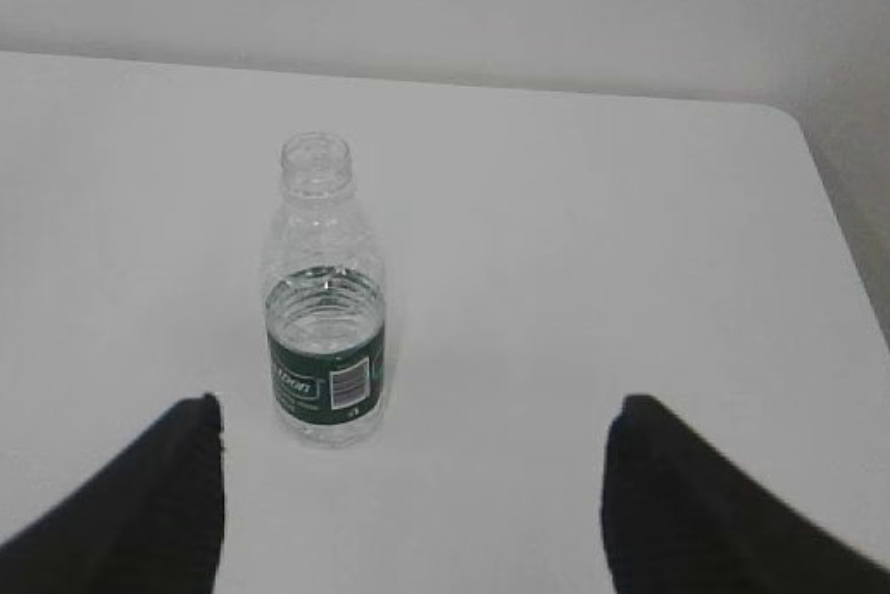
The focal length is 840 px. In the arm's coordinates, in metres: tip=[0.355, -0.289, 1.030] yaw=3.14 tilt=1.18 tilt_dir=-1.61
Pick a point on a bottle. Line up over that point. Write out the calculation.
Bottle: pixel (321, 299)
Where the gripper would land: below the image
Offset right in the image ≈ -0.019 m
Offset up in the image ≈ 0.180 m
Image right, in the arm's axes = (cos(yaw), sin(yaw)) = (cos(3.14), sin(3.14)) = (-1.000, 0.002)
Image up, in the arm's axes = (-sin(yaw), cos(yaw)) = (-0.002, -1.000)
Move = offset right × image right + offset up × image up = -0.019 × (-1.000, 0.002) + 0.180 × (-0.002, -1.000) = (0.019, -0.180) m
Goal = tip + move = (0.355, -0.289) + (0.019, -0.180) = (0.374, -0.469) m
Distance to move = √(0.019² + (-0.180)²) = 0.181 m
Lined up before moving (within 0.02 m)? 0.181 ≥ 0.02, so no
